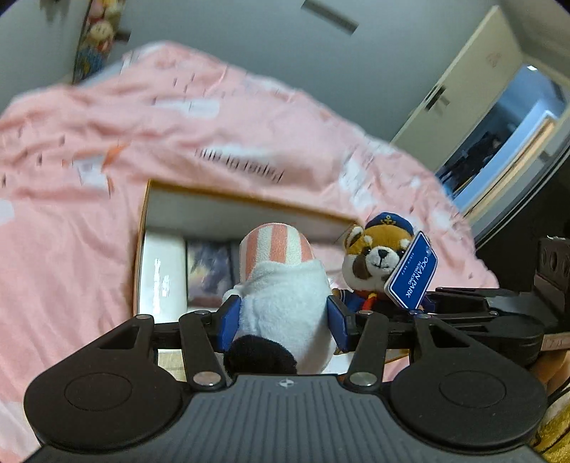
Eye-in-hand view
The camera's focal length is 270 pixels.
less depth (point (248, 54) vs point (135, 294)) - point (135, 294)
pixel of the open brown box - (249, 206)
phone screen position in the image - not visible
